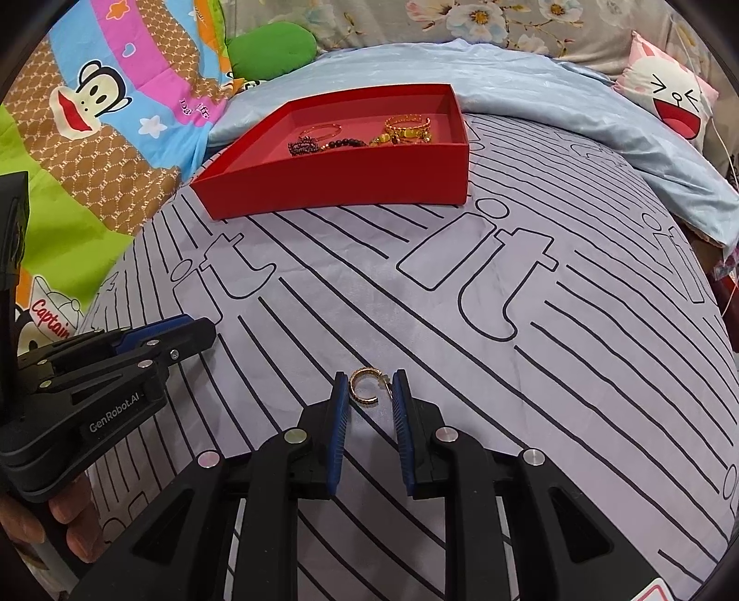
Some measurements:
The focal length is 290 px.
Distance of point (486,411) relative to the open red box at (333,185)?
181 millimetres

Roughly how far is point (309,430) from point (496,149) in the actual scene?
301 millimetres

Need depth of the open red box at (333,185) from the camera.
199 millimetres

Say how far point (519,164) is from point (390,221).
152 millimetres

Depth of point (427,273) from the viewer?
165 millimetres

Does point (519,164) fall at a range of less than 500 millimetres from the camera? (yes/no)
Yes

